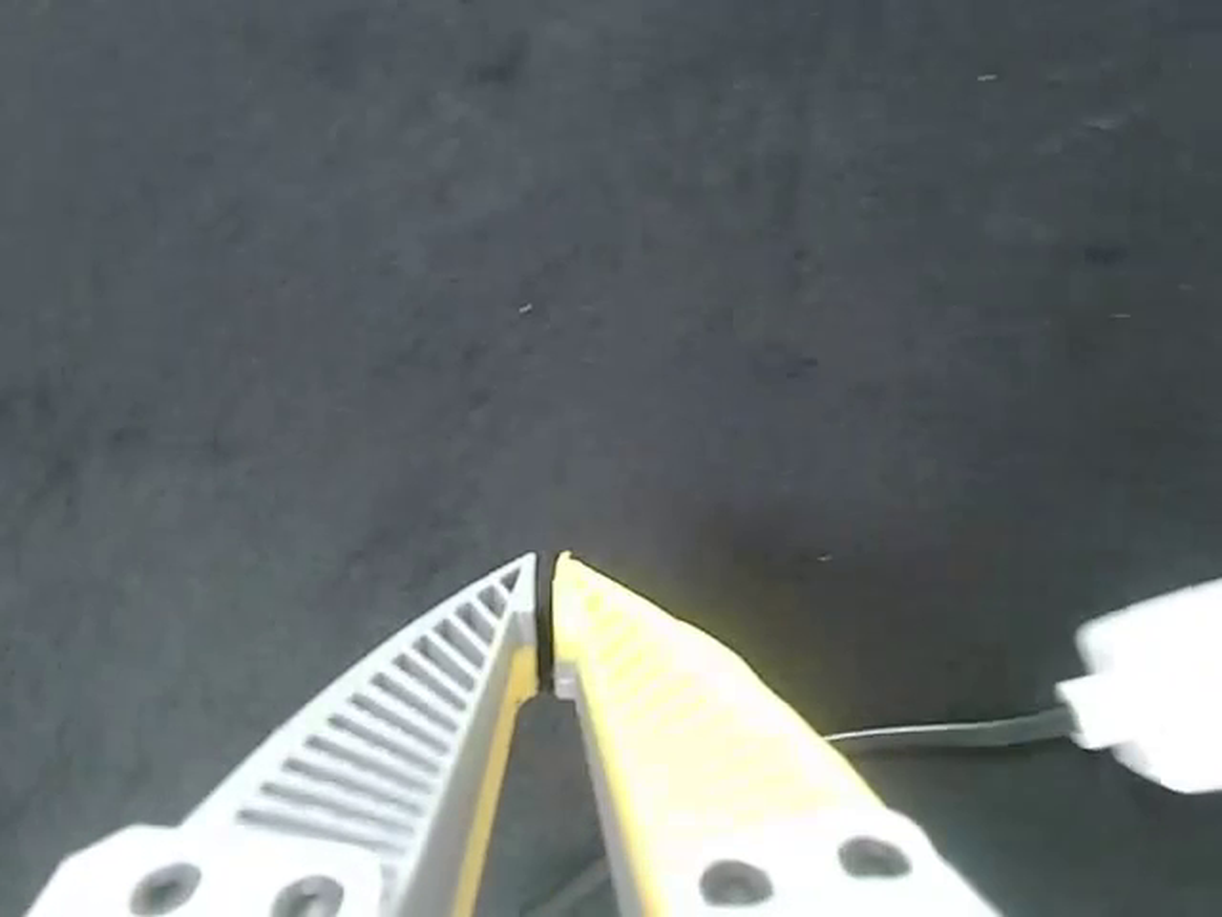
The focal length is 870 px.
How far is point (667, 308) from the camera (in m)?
0.17
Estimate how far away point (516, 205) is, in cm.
17.5
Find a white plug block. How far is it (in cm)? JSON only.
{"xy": [1148, 702], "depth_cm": 14.6}
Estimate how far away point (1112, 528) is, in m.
0.16
